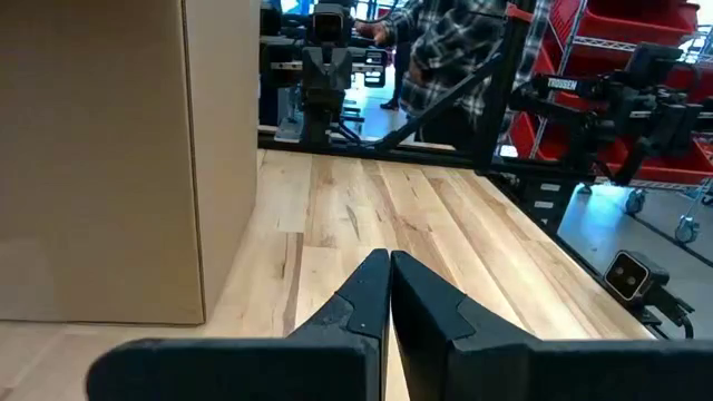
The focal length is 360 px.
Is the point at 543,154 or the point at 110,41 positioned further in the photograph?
the point at 543,154

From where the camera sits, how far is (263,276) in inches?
14.55

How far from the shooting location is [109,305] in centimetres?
27.6

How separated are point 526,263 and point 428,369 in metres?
0.445

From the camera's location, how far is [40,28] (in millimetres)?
188

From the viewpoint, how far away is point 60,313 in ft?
0.897

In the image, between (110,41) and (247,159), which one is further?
(247,159)

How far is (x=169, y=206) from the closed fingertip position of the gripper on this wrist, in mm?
197

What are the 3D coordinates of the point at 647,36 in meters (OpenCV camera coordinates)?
(1.596, -0.929, 1.976)

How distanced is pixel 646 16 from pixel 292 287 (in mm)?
2655

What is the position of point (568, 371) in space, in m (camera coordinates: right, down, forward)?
(0.021, 0.016, 0.035)

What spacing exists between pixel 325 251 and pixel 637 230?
3.015 meters

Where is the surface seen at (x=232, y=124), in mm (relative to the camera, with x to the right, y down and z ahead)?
(-115, -72, 326)

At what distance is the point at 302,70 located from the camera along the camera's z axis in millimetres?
541

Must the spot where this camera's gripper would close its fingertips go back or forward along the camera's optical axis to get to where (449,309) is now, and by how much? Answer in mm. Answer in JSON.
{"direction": "back", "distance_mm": 41}

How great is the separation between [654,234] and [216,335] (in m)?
3.205

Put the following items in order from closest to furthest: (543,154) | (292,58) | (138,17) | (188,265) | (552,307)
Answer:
(138,17) → (188,265) → (552,307) → (292,58) → (543,154)

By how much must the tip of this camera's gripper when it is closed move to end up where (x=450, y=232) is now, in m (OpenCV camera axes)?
(0.120, 0.022, 0.408)

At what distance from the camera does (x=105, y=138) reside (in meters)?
0.219

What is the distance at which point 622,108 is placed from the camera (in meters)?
0.684

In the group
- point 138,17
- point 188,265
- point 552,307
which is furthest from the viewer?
point 552,307

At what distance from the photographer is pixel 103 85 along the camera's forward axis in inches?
8.09

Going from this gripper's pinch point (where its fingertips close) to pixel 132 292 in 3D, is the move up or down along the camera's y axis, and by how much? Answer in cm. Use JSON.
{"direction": "down", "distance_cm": 4.9}

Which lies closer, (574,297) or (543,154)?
(574,297)

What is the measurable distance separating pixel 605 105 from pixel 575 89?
73 mm

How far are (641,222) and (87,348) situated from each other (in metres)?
3.384

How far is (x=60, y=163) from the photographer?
22.2 centimetres
